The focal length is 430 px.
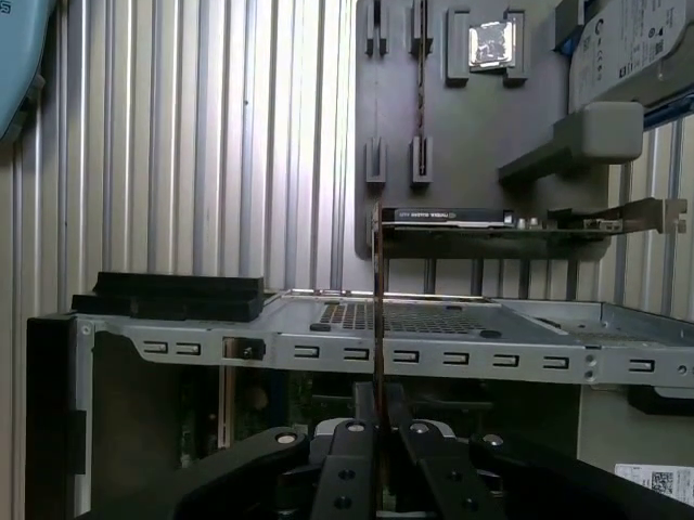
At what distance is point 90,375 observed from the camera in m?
0.20

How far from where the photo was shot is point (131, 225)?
1.182ft

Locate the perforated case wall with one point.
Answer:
(324,350)

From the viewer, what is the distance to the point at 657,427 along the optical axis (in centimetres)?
20.2

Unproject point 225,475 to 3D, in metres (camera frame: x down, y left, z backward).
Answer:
(0.046, 0.027, -0.093)

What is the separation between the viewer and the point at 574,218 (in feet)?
1.02

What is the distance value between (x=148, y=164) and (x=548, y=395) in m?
0.34

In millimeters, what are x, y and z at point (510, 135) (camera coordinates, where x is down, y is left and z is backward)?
(-104, -131, -344)

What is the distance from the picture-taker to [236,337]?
0.629 feet

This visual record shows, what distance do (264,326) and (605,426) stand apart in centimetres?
17.0

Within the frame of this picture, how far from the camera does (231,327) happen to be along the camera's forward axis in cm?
19.6

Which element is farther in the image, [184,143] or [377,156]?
[184,143]

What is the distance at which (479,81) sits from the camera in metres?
0.34

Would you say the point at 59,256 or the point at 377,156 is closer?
the point at 377,156

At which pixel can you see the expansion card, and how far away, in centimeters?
(465, 222), 27.7 centimeters

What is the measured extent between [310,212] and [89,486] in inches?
9.19

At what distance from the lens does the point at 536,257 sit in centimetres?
35.5

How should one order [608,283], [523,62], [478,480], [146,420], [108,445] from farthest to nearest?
1. [608,283]
2. [523,62]
3. [146,420]
4. [108,445]
5. [478,480]

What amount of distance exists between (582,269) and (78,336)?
0.36 m
